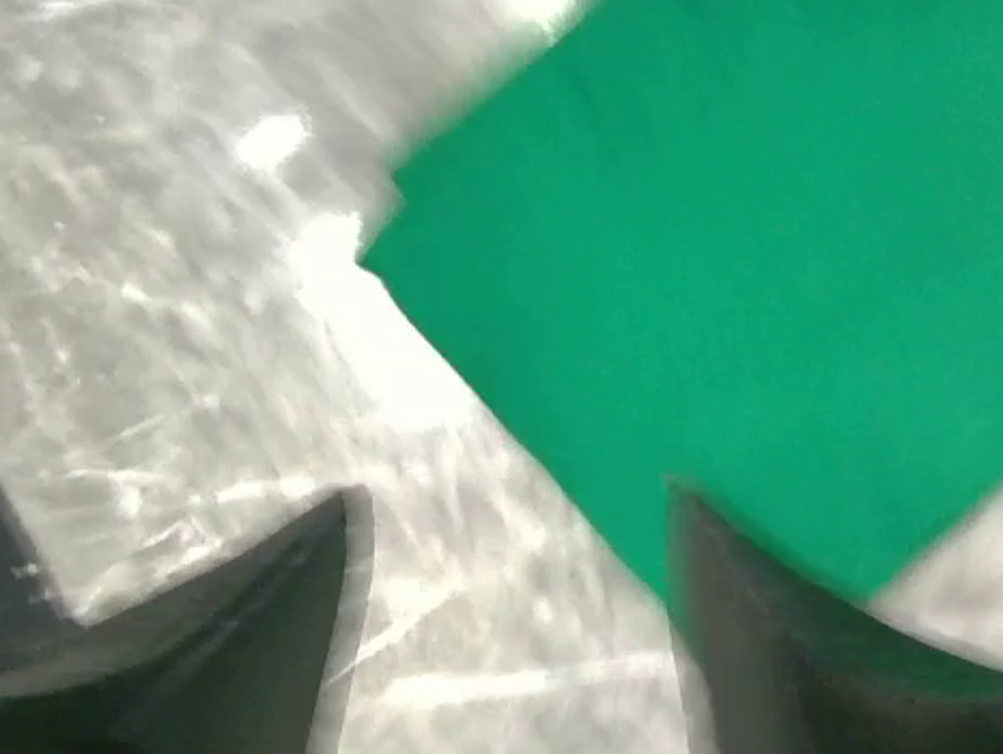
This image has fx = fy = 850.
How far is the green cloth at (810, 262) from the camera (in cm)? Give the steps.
True size ~ 19.9 cm
Edges: (596, 8), (998, 486)
Apparent size = sqrt((998 - 596)**2 + (486 - 8)**2) = 625 px
Distance from the camera = focal length * true size / apparent size = 850 * 19.9 / 625 = 27.1 cm
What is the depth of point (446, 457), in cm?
30.6
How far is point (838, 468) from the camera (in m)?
0.262
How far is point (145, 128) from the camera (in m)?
0.323
